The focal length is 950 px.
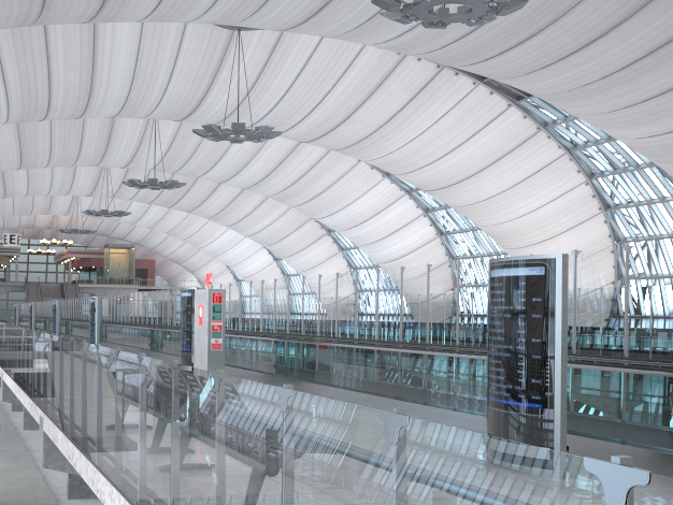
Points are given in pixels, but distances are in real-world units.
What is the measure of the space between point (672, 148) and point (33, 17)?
1015 inches

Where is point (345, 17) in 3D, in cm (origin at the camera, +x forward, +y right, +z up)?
(3448, 30, 832)

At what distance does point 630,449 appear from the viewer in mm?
8689

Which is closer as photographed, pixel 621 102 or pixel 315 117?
pixel 621 102

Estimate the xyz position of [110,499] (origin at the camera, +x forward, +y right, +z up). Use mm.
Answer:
(7418, -1803, -1966)

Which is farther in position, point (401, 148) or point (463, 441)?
point (401, 148)

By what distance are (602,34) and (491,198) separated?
2133 centimetres

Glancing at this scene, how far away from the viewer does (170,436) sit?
5446 mm

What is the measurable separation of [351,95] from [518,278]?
136 ft

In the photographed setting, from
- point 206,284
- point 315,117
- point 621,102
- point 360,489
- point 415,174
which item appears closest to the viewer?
point 360,489

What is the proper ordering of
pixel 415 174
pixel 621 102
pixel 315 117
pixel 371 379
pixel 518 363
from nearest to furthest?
pixel 518 363
pixel 371 379
pixel 621 102
pixel 315 117
pixel 415 174

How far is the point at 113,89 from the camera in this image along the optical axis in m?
46.2

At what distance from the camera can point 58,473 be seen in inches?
1452

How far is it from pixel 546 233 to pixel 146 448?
2043 inches

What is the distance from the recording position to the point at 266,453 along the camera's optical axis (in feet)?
12.6

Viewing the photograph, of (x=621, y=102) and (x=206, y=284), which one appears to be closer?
(x=206, y=284)

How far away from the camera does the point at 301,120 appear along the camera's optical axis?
51241 millimetres

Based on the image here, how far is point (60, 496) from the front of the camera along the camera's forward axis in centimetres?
3212

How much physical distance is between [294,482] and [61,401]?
7.62 m

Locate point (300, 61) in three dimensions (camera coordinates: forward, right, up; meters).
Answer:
(46.39, -1.76, 9.14)

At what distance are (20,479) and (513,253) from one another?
34.6 m

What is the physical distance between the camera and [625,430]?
352 inches

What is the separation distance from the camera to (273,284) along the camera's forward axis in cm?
2308
